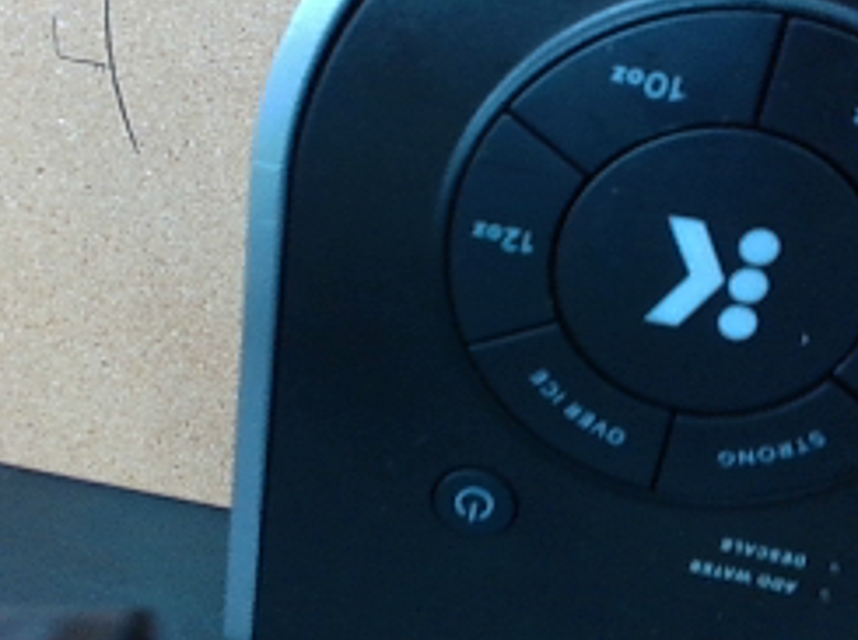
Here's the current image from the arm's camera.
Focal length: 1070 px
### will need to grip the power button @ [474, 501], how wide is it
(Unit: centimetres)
1.1cm

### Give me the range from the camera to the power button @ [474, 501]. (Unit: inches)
6.0in

